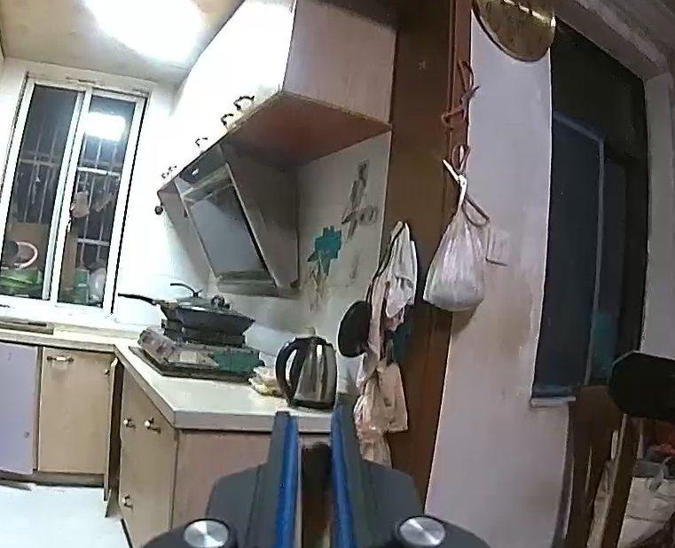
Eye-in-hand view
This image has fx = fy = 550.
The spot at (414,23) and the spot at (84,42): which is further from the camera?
The spot at (84,42) is further.
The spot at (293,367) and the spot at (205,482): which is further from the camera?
The spot at (293,367) is further.
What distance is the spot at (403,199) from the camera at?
Approximately 1.49 m.
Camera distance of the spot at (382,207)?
I'd say 1.63 m.
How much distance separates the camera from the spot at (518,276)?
About 1.45 m.
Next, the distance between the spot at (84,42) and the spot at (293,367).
Straight line: 2.14 m.
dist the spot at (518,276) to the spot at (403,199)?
About 0.38 m, straight-line.
